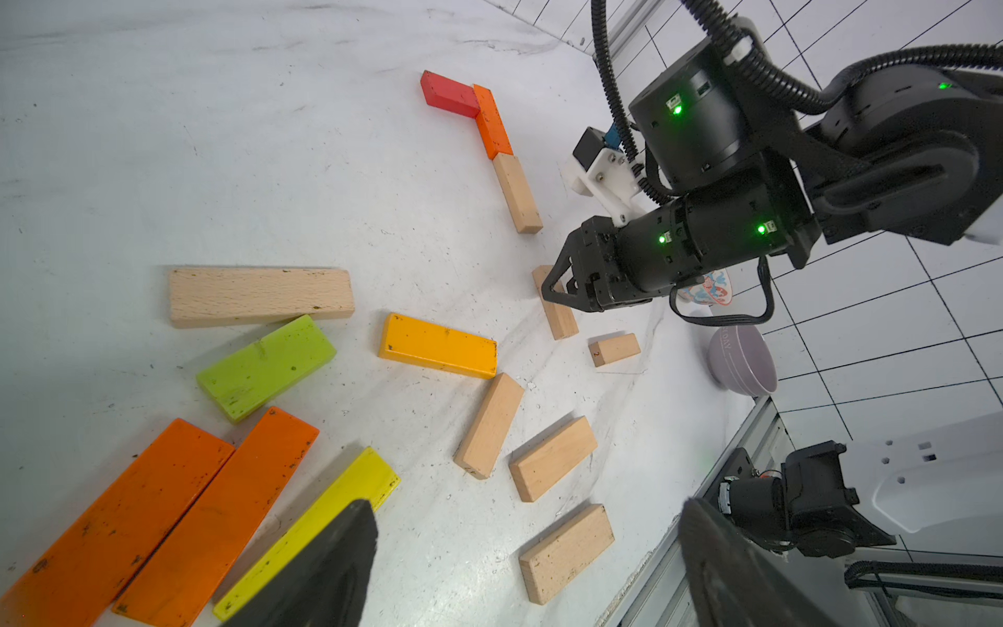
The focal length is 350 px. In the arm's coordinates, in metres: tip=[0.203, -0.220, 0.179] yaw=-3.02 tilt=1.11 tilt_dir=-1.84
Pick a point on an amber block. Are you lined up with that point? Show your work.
Amber block: at (439, 344)
Going straight down, the gripper lands at: (349, 519)
Gap right in the image ≈ 0.036 m
Gap up in the image ≈ 0.109 m
Image right, in the arm's axes = (cos(yaw), sin(yaw)) = (cos(-3.02), sin(-3.02)) = (-0.993, -0.121)
Image up, in the arm's axes = (-sin(yaw), cos(yaw)) = (0.121, -0.993)
Move = gap right * image right + gap up * image up = 0.036 * (-0.993, -0.121) + 0.109 * (0.121, -0.993) = (-0.023, -0.113) m
Target = tip + move = (0.203, -0.220) + (-0.023, -0.113) = (0.180, -0.333) m
Length of the move = sqrt((-0.023)^2 + (-0.113)^2) = 0.115 m
Lined up (within 0.02 m)? 0.115 >= 0.02, so no
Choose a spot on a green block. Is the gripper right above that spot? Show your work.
Green block: at (266, 367)
Going straight down, the gripper lands at: (349, 519)
Gap right in the image ≈ -0.064 m
Gap up in the image ≈ 0.069 m
Image right, in the arm's axes = (cos(yaw), sin(yaw)) = (cos(-3.02), sin(-3.02)) = (-0.993, -0.121)
Image up, in the arm's axes = (-sin(yaw), cos(yaw)) = (0.121, -0.993)
Move = gap right * image right + gap up * image up = -0.064 * (-0.993, -0.121) + 0.069 * (0.121, -0.993) = (0.072, -0.061) m
Target = tip + move = (0.203, -0.220) + (0.072, -0.061) = (0.275, -0.281) m
Length of the move = sqrt(0.072^2 + (-0.061)^2) = 0.094 m
Lined up (within 0.02 m)? 0.094 >= 0.02, so no
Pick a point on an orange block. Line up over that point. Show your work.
Orange block: at (493, 128)
Going straight down, the gripper lands at: (349, 519)
Gap right in the image ≈ 0.068 m
Gap up in the image ≈ 0.369 m
Image right, in the arm's axes = (cos(yaw), sin(yaw)) = (cos(-3.02), sin(-3.02)) = (-0.993, -0.121)
Image up, in the arm's axes = (-sin(yaw), cos(yaw)) = (0.121, -0.993)
Move = gap right * image right + gap up * image up = 0.068 * (-0.993, -0.121) + 0.369 * (0.121, -0.993) = (-0.023, -0.375) m
Target = tip + move = (0.203, -0.220) + (-0.023, -0.375) = (0.180, -0.595) m
Length of the move = sqrt((-0.023)^2 + (-0.375)^2) = 0.376 m
Lined up already (within 0.02 m)? 0.376 >= 0.02, so no
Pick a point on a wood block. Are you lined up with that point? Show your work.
Wood block: at (518, 192)
Going straight down, the gripper lands at: (349, 519)
Gap right in the image ≈ 0.106 m
Gap up in the image ≈ 0.300 m
Image right, in the arm's axes = (cos(yaw), sin(yaw)) = (cos(-3.02), sin(-3.02)) = (-0.993, -0.121)
Image up, in the arm's axes = (-sin(yaw), cos(yaw)) = (0.121, -0.993)
Move = gap right * image right + gap up * image up = 0.106 * (-0.993, -0.121) + 0.300 * (0.121, -0.993) = (-0.069, -0.311) m
Target = tip + move = (0.203, -0.220) + (-0.069, -0.311) = (0.134, -0.531) m
Length of the move = sqrt((-0.069)^2 + (-0.311)^2) = 0.319 m
Lined up (within 0.02 m)? 0.319 >= 0.02, so no
